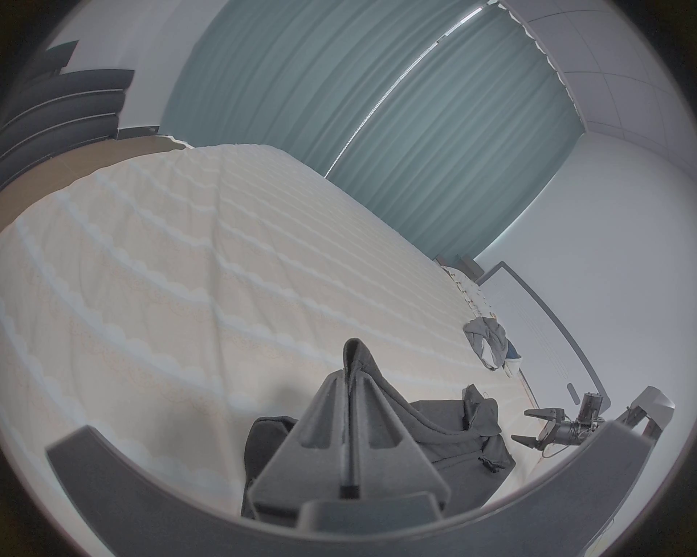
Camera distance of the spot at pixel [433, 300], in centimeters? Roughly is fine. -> Roughly 71 cm
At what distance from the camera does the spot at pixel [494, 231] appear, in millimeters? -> Roughly 1638 mm
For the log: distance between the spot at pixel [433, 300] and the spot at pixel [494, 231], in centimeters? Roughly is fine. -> Roughly 162 cm
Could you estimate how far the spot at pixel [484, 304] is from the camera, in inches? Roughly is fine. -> Roughly 44 in
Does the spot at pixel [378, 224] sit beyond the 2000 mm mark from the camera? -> No
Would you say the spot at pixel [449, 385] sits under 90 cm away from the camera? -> Yes
